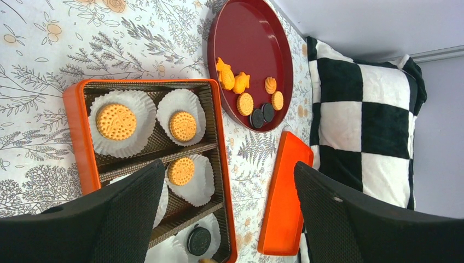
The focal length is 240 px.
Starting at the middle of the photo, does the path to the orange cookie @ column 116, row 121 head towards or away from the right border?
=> away from
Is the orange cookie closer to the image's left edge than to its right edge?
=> yes
